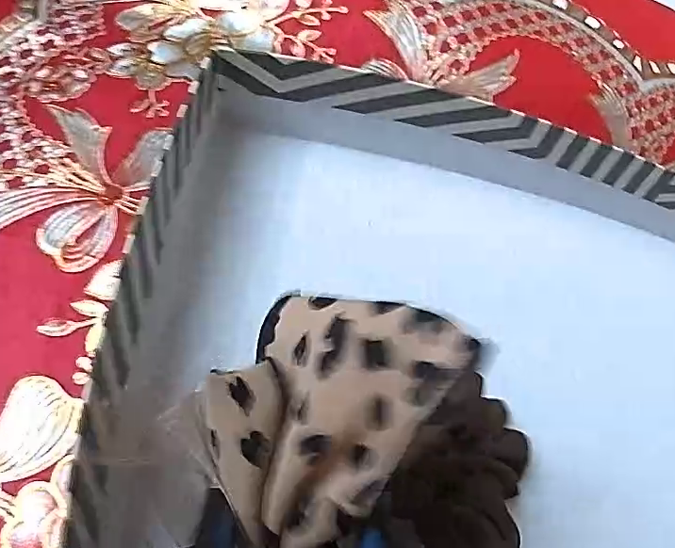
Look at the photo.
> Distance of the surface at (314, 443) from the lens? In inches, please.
About 4.0 in.
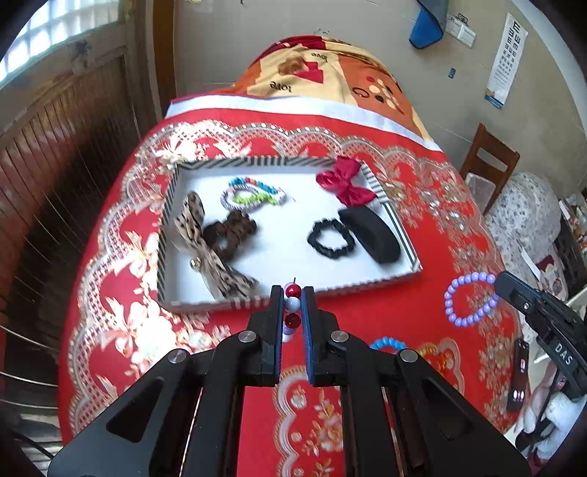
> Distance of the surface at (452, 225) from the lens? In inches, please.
About 15.6 in.
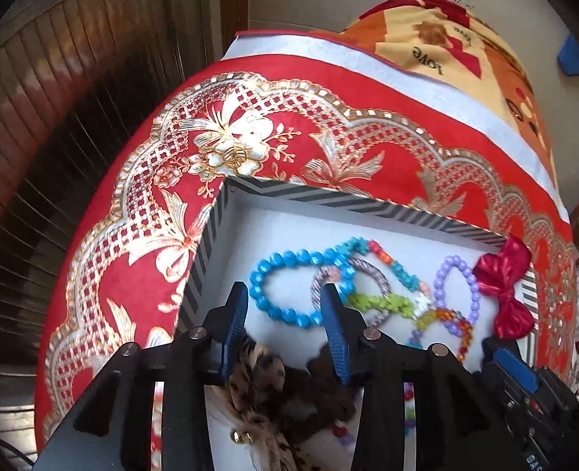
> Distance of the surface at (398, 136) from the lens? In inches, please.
About 8.0 in.
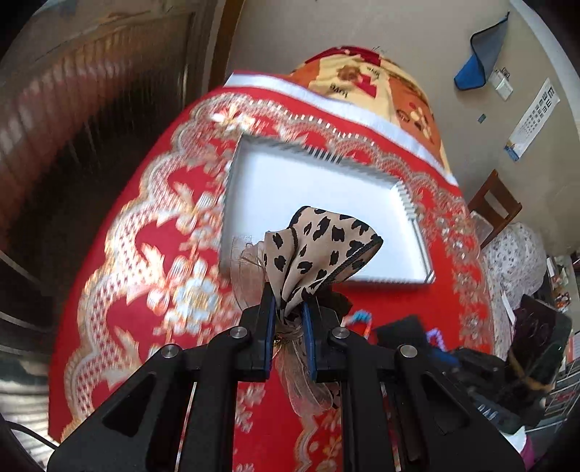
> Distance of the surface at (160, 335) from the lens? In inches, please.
About 7.5 in.
